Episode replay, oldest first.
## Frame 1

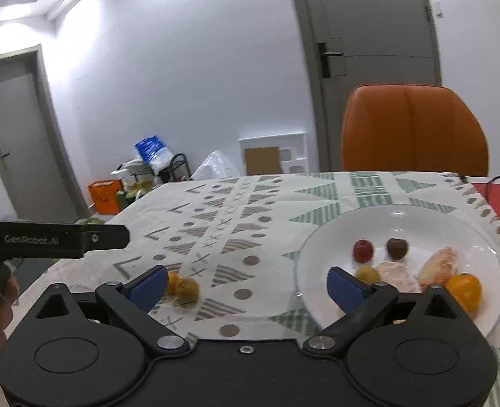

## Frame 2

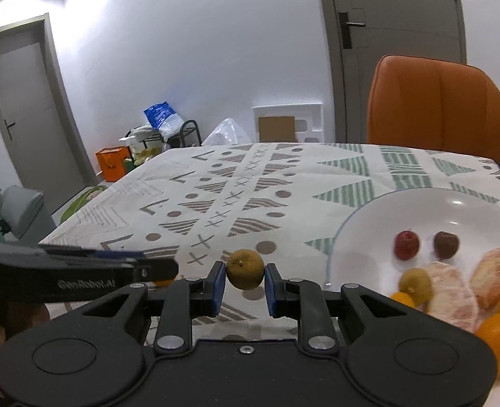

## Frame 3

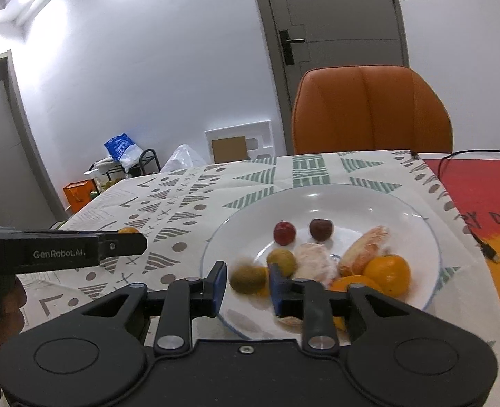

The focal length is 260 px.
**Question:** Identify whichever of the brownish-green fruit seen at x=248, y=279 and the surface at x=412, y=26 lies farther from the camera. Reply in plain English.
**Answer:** Of the pair the brownish-green fruit seen at x=248, y=279 and the surface at x=412, y=26, the one farther out is the surface at x=412, y=26.

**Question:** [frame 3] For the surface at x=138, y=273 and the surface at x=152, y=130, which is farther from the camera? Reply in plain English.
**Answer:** Between the surface at x=138, y=273 and the surface at x=152, y=130, the greater distance from the camera belongs to the surface at x=152, y=130.

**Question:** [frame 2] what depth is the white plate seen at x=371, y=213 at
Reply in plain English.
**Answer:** The camera is separated from the white plate seen at x=371, y=213 by 0.20 m.

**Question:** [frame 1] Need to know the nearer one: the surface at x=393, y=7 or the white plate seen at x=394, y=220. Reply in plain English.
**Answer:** Between the surface at x=393, y=7 and the white plate seen at x=394, y=220, the one that comes first in depth is the white plate seen at x=394, y=220.

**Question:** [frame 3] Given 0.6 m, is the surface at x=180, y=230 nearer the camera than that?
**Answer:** Yes

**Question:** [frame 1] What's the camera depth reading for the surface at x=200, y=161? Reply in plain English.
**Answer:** The camera is separated from the surface at x=200, y=161 by 1.93 m.

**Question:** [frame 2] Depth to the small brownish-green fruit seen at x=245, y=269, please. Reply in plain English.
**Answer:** The range from the camera to the small brownish-green fruit seen at x=245, y=269 is 0.13 m.

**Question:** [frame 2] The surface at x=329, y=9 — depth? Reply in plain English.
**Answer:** The surface at x=329, y=9 appears at a camera distance of 1.11 m.

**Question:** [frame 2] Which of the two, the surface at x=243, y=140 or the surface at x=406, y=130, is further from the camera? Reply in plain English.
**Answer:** Between the surface at x=243, y=140 and the surface at x=406, y=130, the more distant from the lens is the surface at x=243, y=140.

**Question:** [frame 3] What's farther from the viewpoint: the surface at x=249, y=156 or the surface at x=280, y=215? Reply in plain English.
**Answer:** From the camera's viewpoint, the farther of the surface at x=249, y=156 and the surface at x=280, y=215 is the surface at x=249, y=156.

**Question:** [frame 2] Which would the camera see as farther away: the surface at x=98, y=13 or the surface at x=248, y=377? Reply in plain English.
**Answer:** Of the two, the surface at x=98, y=13 and the surface at x=248, y=377, the farther is the surface at x=98, y=13.

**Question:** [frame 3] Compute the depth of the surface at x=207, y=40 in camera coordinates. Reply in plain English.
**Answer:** The distance between the lens and the surface at x=207, y=40 is 1.41 m.

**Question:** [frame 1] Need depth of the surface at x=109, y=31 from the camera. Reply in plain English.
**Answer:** The surface at x=109, y=31 is at a depth of 1.57 m.

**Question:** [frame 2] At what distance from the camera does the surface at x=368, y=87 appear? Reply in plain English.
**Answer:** The distance between the camera and the surface at x=368, y=87 comes out to 1.29 m.

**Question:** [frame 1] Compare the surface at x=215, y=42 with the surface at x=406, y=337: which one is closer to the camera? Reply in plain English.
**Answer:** In the comparison between the surface at x=215, y=42 and the surface at x=406, y=337, the closer to the camera is the surface at x=406, y=337.

